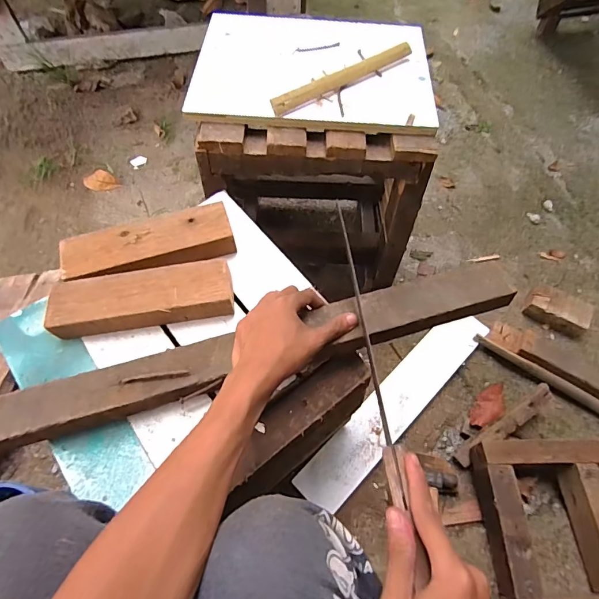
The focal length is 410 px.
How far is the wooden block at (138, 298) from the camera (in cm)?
48.1
